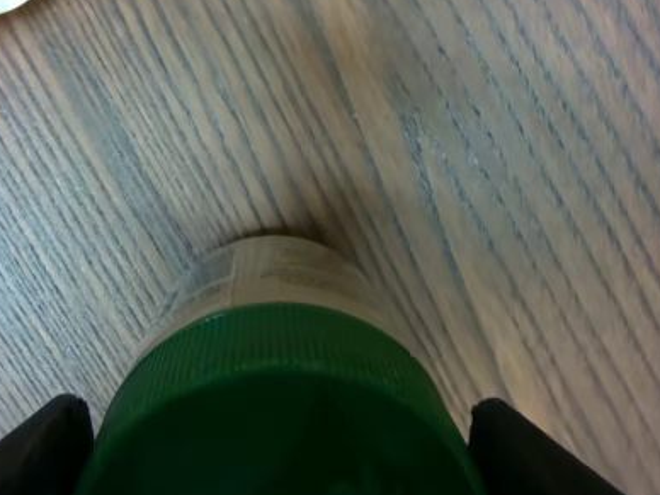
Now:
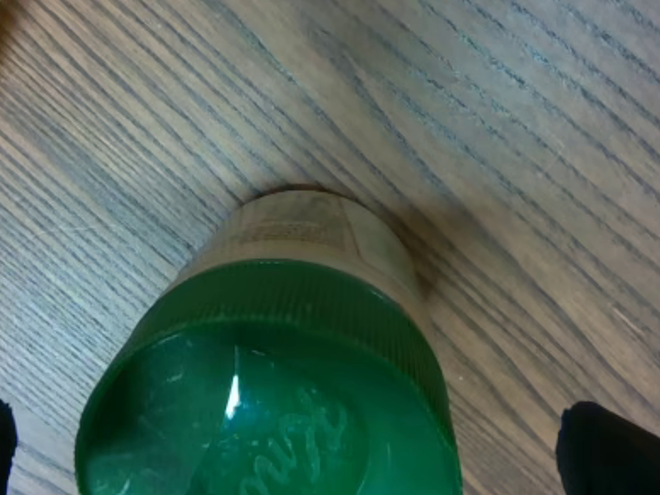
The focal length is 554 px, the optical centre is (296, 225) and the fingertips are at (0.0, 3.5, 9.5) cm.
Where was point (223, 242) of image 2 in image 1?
[257, 273]
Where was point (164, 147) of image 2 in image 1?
[202, 139]
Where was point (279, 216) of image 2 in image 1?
[314, 265]
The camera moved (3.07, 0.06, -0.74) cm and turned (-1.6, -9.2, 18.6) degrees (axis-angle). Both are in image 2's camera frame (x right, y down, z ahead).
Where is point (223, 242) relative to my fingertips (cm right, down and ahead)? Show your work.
Match in image 1: (257, 273)
Lens distortion: small
With the camera's turn undone = (257, 273) rotated by (1.6, 9.2, -18.6) degrees = (360, 253)
Parallax in x = 360 - 223 = 137 px
Pixels from centre = 360 - 296 = 64 px
Depth = (focal length × move right - pixels from centre × move ahead) / parallax = (554 × 3.07 - 64 × (-0.74)) / 137 = (1700.78 - (-47.36)) / 137 = 1748.14 / 137 = 12.8 cm
Right of the camera = (x - centre x) × depth / focal length = (223 - 296) × 12.8 / 554 = -1.7 cm
Down from the camera = (y - centre y) × depth / focal length = (242 - 225) × 12.8 / 554 = 0.4 cm
Offset = (right, down, depth) - fingertips = (-1.7, 0.4, 12.8) - (0.0, 3.5, 9.5) = (-1.7, -3.1, 3.3) cm
Between the fingers? no
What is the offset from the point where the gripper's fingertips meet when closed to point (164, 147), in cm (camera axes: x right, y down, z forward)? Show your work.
Match in image 1: (202, 139)
Lens distortion: small
With the camera's turn undone = (202, 139) rotated by (1.6, 9.2, -18.6) degrees = (266, 145)
Parallax in x = 266 - 164 = 102 px
Pixels from centre = 266 - 296 = -30 px
Depth = (focal length × move right - pixels from centre × move ahead) / parallax = (554 × 3.07 - (-30) × (-0.74)) / 102 = (1700.78 - 22.2) / 102 = 1678.58 / 102 = 16.5 cm
Right of the camera = (x - centre x) × depth / focal length = (164 - 296) × 16.5 / 554 = -3.9 cm
Down from the camera = (y - centre y) × depth / focal length = (147 - 225) × 16.5 / 554 = -2.3 cm
Offset = (right, down, depth) - fingertips = (-3.9, -2.3, 16.5) - (0.0, 3.5, 9.5) = (-3.9, -5.8, 7.0) cm
Between the fingers? no
